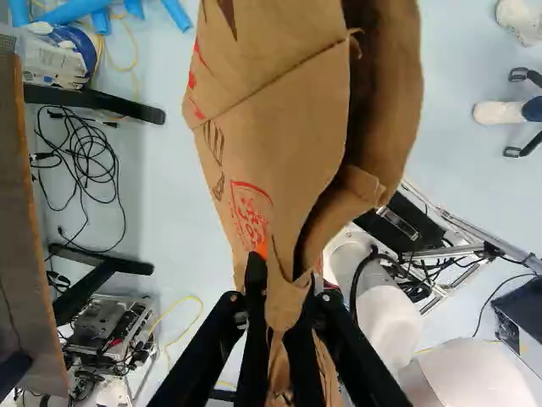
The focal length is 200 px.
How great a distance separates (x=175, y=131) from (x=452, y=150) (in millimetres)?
1437

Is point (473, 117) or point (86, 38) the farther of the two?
point (473, 117)

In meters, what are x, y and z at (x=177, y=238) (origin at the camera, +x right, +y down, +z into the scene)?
(-0.600, 0.156, 1.188)

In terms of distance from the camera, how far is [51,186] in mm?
1044

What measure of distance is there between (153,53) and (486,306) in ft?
8.535

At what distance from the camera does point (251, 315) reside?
114 millimetres

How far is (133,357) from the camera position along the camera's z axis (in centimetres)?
122.4

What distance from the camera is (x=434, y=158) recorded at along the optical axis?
42.33 inches

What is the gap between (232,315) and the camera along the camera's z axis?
0.381 ft

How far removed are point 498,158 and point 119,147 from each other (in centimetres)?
200.7

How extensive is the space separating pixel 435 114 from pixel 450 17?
41.8 cm

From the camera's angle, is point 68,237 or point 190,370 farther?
point 68,237

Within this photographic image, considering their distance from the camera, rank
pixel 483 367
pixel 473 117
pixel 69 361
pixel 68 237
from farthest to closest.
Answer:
pixel 68 237
pixel 473 117
pixel 69 361
pixel 483 367

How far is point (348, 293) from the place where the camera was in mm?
453

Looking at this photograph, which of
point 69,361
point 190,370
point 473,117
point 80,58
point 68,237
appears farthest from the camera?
point 68,237

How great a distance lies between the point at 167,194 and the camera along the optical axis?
3.581 ft

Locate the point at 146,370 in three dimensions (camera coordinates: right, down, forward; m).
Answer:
(-0.857, 1.022, 1.281)

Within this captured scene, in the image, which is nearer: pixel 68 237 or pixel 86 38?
pixel 86 38

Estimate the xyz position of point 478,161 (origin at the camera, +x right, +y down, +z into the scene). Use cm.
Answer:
(110.0, -28.0, 108.4)

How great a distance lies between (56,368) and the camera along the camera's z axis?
2.093ft

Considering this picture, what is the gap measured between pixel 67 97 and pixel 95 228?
77.9 centimetres

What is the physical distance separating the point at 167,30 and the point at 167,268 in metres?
1.220

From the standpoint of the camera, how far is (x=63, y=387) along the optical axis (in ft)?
2.192
